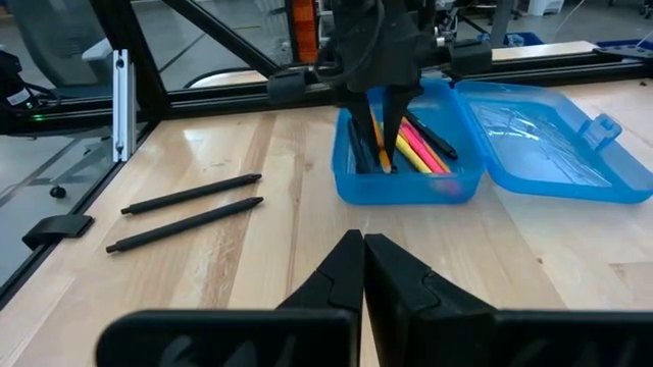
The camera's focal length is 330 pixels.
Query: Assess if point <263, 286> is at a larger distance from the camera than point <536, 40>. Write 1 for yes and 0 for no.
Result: 0
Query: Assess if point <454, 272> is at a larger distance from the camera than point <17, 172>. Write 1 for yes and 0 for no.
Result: 0
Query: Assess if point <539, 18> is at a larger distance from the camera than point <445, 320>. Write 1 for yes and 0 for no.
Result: 1
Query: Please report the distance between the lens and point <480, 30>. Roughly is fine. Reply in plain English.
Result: 3.1 m from the camera.
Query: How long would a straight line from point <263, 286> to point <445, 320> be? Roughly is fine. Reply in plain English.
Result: Estimated: 0.2 m.
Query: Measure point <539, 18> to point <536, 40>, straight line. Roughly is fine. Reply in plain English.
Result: It's about 1.2 m.
